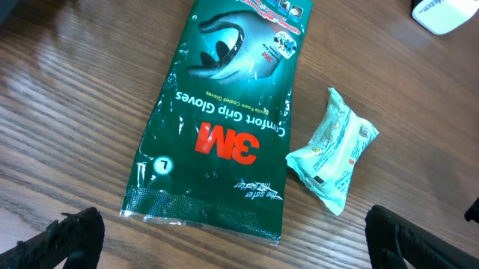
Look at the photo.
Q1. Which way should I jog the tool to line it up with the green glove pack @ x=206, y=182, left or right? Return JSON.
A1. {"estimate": "left"}

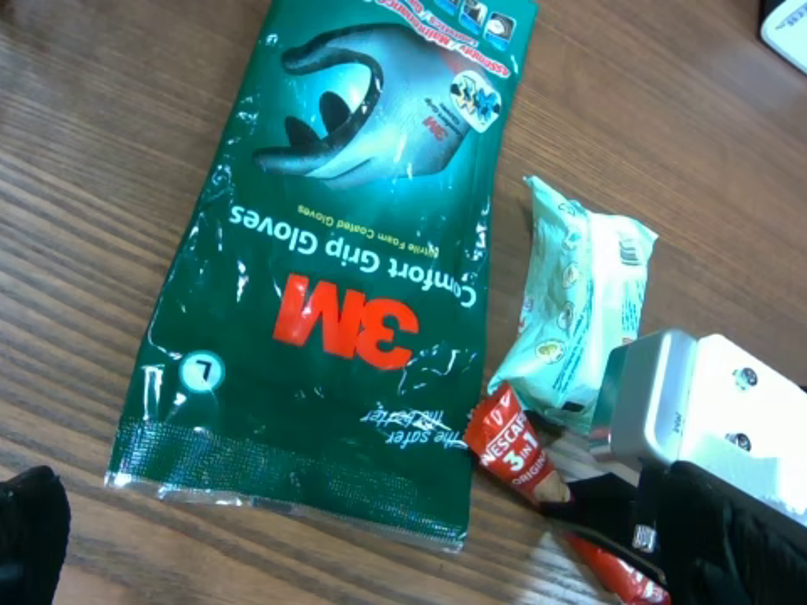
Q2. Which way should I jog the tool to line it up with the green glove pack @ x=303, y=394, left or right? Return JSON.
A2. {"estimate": "left"}

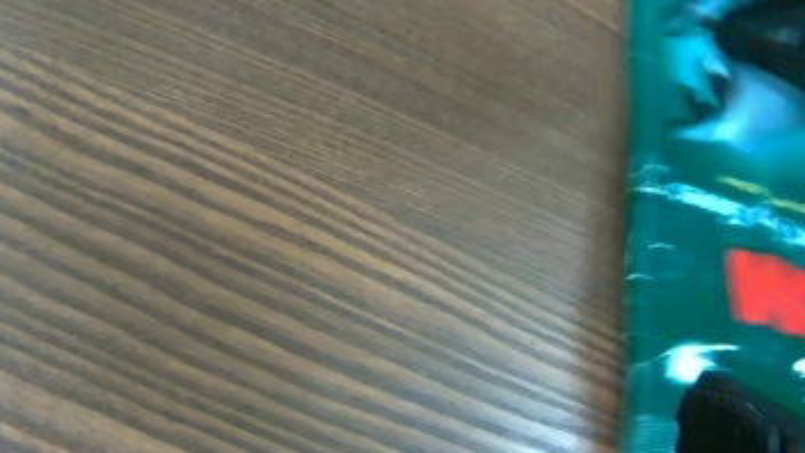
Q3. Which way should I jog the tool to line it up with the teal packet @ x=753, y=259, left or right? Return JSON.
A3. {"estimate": "right"}

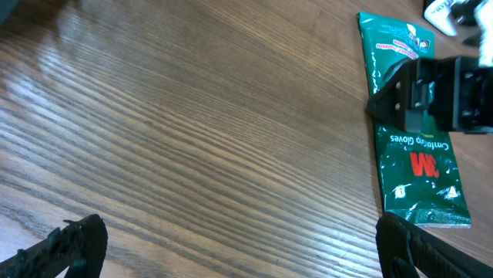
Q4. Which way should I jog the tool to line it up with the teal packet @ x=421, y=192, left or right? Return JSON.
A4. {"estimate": "right"}

